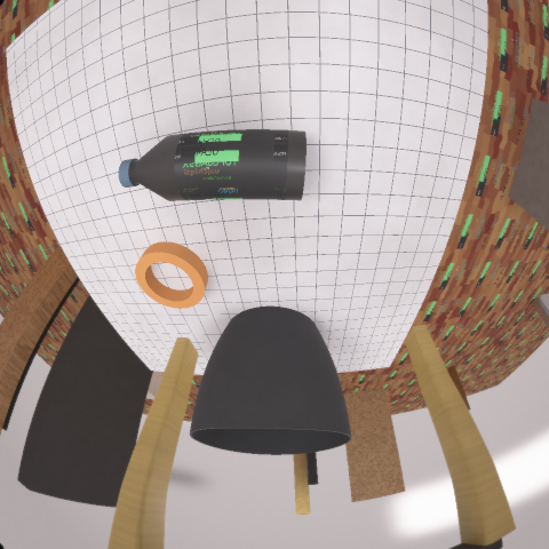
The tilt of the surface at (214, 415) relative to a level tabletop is 89°.
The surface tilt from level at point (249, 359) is 82°.
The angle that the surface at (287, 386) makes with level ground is 87°.
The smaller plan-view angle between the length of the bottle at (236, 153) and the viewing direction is 88°.
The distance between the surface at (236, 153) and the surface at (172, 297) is 25.9 cm.
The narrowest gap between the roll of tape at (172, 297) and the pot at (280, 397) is 6.3 cm.
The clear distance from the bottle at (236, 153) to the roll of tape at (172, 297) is 8.6 cm.
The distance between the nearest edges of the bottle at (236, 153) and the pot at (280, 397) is 18.4 cm.
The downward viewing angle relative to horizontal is 49°.
